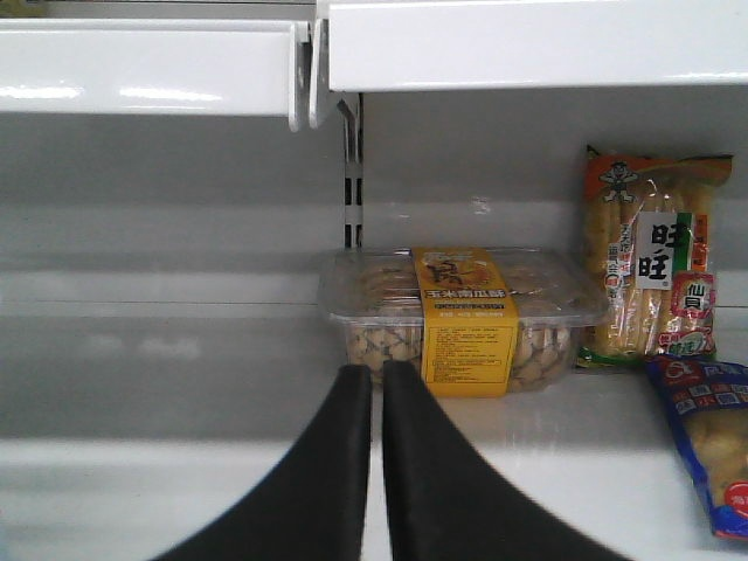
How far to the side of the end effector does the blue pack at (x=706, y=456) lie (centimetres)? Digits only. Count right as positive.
23.1
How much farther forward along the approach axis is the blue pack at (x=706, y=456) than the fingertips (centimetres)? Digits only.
22.0
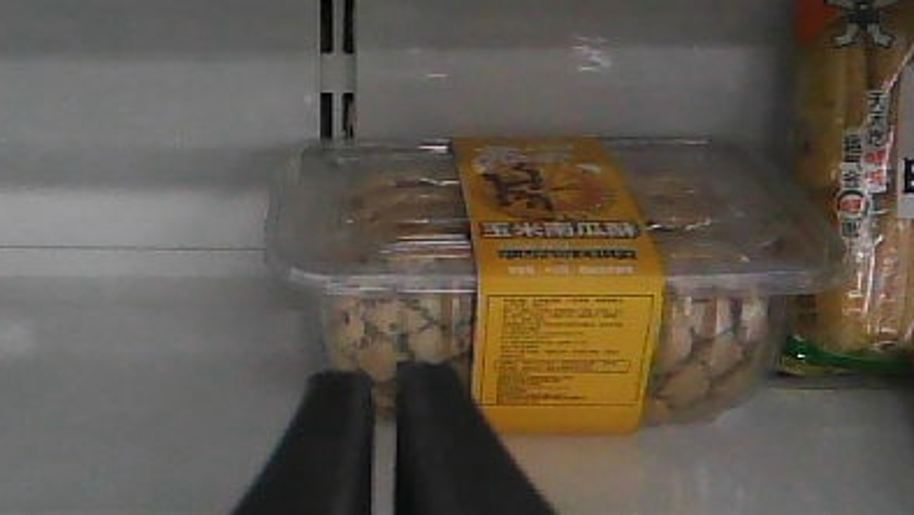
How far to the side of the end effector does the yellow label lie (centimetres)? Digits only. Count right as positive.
7.2
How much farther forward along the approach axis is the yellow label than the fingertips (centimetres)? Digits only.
30.5
